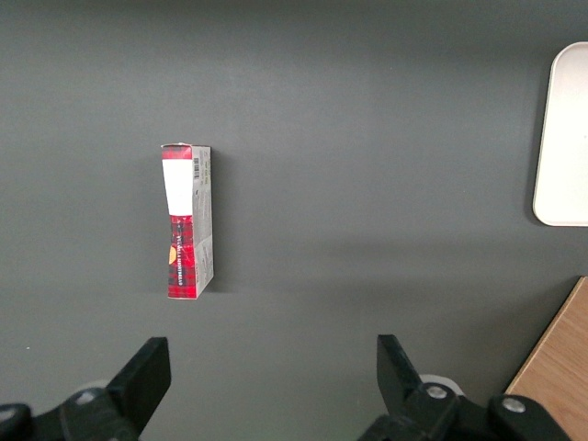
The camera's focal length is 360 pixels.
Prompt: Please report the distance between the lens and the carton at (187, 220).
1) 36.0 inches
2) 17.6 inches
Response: 2

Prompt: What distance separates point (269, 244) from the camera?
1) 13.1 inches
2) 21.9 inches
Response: 2

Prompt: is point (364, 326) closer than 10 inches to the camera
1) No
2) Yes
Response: 1

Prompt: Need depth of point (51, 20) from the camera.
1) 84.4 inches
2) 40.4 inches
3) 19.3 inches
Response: 3

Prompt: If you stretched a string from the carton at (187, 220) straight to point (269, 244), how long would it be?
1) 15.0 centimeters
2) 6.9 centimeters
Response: 1

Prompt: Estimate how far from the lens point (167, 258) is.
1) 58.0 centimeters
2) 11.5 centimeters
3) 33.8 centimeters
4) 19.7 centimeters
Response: 1

